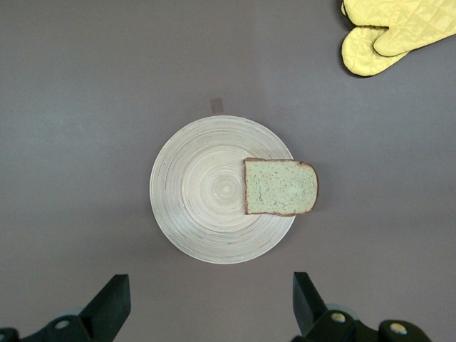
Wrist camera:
### from the fingertips to the bread, what's the x, y, z offset in cm? axes are x right, y down, z forward.
(10.9, -4.0, 37.1)

